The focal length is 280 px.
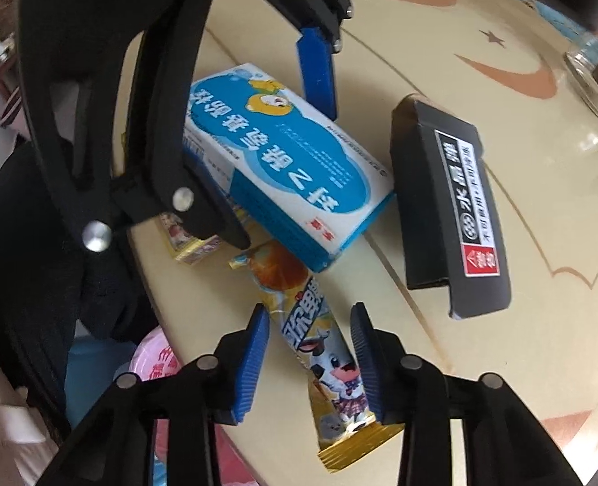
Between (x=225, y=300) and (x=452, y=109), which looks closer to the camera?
(x=225, y=300)

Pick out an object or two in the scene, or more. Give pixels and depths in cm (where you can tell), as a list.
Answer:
- snack wrapper (312, 334): 11.7 cm
- cream table (560, 253)
- small gold-edged packet (191, 247): 14.2 cm

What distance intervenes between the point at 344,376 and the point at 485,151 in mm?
188

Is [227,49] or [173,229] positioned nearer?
[173,229]

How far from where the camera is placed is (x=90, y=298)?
10.83 inches

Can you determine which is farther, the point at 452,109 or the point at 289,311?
the point at 452,109

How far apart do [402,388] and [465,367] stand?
4.15 inches

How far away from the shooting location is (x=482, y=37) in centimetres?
21.2

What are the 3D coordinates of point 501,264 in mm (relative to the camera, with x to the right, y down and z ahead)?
(107, 11, 117)

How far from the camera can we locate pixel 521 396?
0.120m

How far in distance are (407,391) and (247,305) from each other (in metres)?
0.105

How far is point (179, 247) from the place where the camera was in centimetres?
14.2

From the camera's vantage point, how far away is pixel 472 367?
131 mm

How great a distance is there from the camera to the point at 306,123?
136 mm

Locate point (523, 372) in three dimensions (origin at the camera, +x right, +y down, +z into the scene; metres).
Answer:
(0.150, 0.088, 0.125)

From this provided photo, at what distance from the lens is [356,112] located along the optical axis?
180 millimetres

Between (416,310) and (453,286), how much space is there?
0.141 feet

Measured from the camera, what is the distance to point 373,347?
0.266ft
